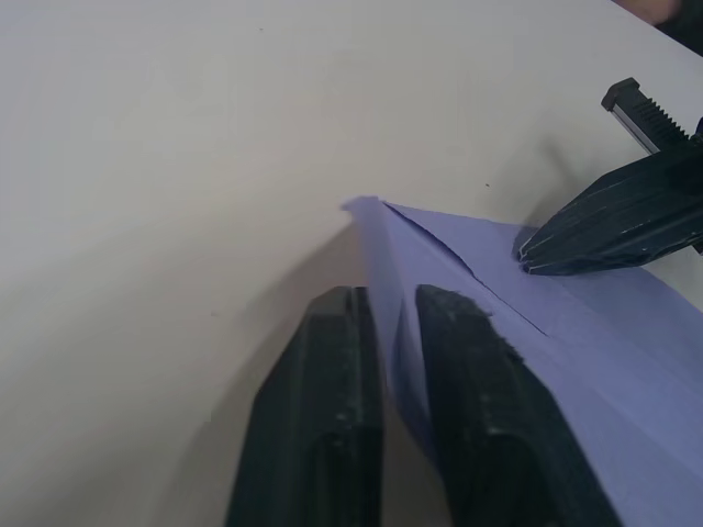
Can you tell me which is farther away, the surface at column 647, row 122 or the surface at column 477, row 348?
The surface at column 647, row 122.
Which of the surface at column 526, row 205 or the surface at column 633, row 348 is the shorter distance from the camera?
The surface at column 633, row 348.
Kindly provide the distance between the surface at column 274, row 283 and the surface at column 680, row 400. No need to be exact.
137 mm.
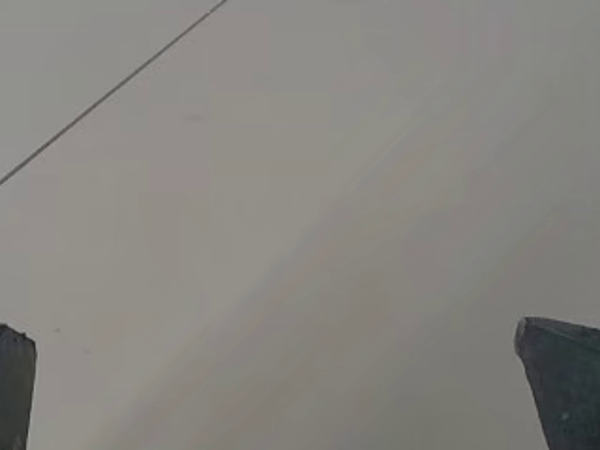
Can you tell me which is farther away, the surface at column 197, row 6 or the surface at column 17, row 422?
The surface at column 197, row 6.
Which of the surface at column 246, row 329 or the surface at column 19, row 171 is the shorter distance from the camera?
The surface at column 246, row 329.
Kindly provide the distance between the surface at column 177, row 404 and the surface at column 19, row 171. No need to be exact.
107 mm.
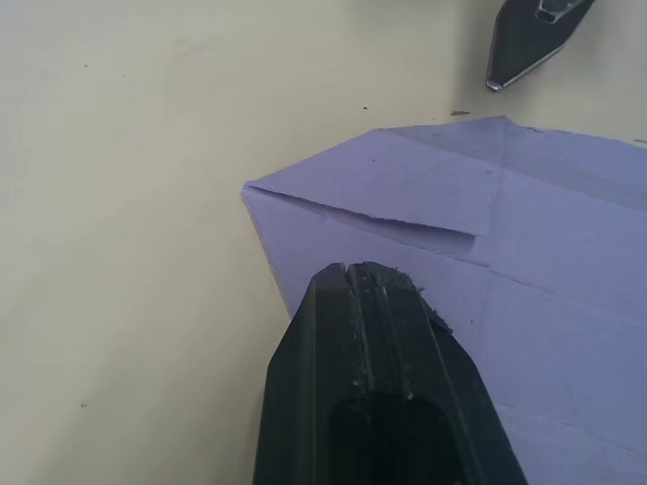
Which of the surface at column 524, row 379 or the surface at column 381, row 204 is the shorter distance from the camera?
The surface at column 524, row 379.
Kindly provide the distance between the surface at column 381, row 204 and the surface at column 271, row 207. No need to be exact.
30 mm.
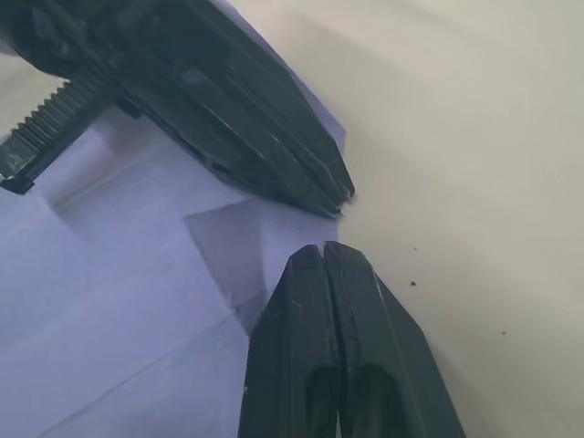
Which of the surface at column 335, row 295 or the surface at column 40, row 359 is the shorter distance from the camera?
The surface at column 335, row 295.
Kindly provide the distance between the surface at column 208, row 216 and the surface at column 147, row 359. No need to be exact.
42 mm.
